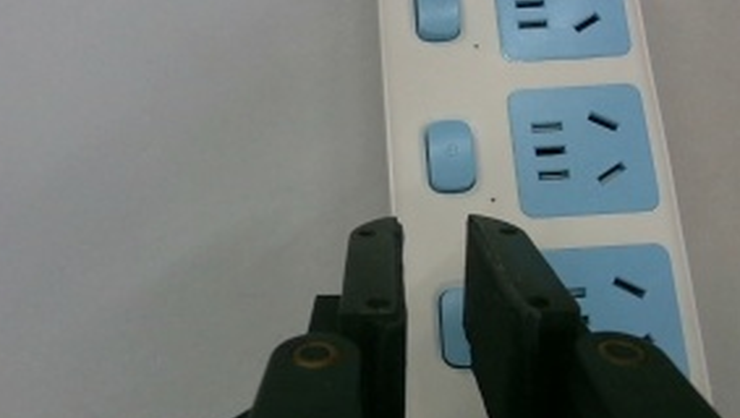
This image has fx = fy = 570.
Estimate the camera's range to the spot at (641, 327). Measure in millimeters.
130 millimeters
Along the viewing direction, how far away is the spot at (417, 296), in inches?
5.4 inches
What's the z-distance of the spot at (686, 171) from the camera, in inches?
6.6 inches
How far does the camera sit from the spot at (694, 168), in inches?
6.6 inches
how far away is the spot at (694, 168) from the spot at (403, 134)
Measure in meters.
0.091 meters
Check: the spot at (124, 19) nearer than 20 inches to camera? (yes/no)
Yes
